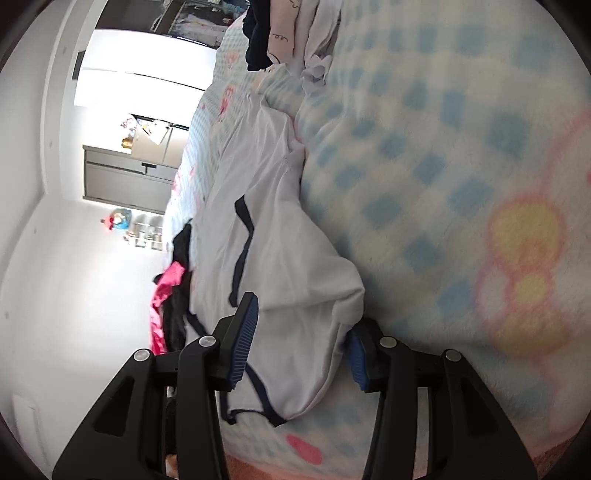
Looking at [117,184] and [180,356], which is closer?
[180,356]

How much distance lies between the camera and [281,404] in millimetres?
134

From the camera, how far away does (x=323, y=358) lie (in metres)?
0.106

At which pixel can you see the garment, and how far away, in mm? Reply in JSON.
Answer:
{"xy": [280, 229], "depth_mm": 149}

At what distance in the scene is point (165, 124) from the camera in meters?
1.711

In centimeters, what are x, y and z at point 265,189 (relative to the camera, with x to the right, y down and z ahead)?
(-2.5, -4.6, 19.7)

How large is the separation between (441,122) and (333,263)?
0.270 ft

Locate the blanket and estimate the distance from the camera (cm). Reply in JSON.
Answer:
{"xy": [443, 166], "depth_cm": 7.1}

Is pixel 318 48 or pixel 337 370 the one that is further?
pixel 318 48

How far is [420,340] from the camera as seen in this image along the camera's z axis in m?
0.074

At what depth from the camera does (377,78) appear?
0.327 ft

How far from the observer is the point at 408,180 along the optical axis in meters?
0.087

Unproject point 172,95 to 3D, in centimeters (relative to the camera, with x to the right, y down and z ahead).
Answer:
(-107.9, -129.5, 149.9)

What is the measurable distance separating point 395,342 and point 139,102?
236.3 cm

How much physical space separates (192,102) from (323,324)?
7.199ft

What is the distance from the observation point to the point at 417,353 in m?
0.069

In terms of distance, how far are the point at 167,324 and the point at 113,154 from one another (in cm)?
277.3

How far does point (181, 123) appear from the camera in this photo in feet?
5.784

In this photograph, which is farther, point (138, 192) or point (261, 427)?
point (138, 192)
